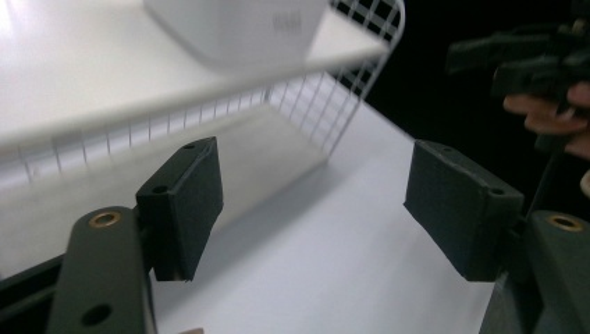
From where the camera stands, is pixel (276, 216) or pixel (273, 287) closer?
pixel (273, 287)
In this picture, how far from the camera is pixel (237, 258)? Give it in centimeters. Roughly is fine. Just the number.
33
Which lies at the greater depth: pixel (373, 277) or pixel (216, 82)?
pixel (373, 277)
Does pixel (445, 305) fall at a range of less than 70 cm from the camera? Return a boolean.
True
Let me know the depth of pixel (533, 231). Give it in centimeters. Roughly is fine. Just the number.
7
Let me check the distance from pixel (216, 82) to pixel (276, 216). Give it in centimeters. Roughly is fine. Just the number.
22
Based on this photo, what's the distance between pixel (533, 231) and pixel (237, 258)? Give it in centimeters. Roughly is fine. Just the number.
30
